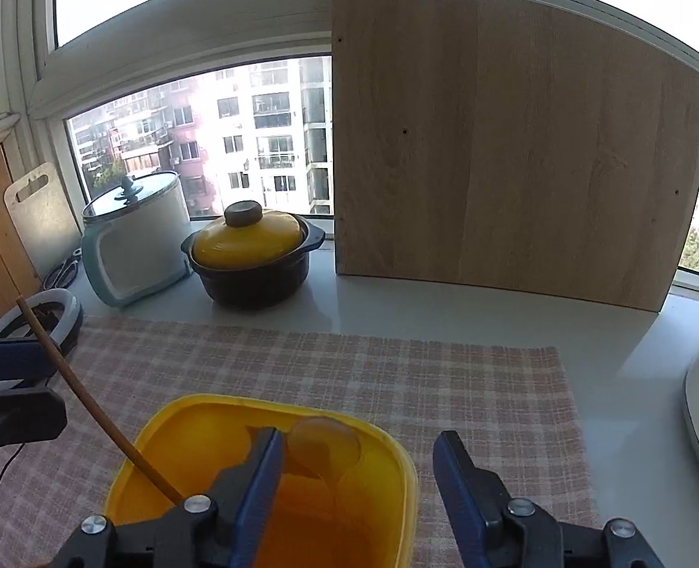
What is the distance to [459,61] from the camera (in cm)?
36.6

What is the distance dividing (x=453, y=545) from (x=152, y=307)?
49.0 centimetres

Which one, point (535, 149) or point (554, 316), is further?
point (554, 316)

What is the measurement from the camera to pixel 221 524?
2.62 inches

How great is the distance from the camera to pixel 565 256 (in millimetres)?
455

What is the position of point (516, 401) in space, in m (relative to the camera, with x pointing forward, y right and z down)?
(0.333, 0.174, 0.117)

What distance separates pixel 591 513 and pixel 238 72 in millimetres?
731

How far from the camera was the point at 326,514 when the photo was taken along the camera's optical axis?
0.233 metres

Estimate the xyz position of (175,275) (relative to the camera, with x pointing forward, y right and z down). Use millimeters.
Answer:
(525, -272, -21)

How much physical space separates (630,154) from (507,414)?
1.275 ft

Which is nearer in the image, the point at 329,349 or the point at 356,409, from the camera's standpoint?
the point at 356,409

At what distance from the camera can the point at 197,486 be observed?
19.1 cm

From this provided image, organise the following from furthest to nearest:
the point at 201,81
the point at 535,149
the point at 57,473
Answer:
the point at 201,81, the point at 535,149, the point at 57,473

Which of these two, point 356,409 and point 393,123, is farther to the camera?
point 393,123

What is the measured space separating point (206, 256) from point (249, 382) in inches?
6.85

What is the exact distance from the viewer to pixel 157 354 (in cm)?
40.5

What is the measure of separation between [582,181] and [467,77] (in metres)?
0.201

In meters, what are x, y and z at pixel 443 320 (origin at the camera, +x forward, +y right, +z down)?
(0.442, 0.118, 0.045)

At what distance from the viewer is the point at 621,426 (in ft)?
0.963

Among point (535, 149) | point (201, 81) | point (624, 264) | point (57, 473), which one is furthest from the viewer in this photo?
point (201, 81)

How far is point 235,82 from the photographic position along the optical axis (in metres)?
0.518

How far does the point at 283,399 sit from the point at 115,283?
319 millimetres

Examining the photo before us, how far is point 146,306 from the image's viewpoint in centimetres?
48.8
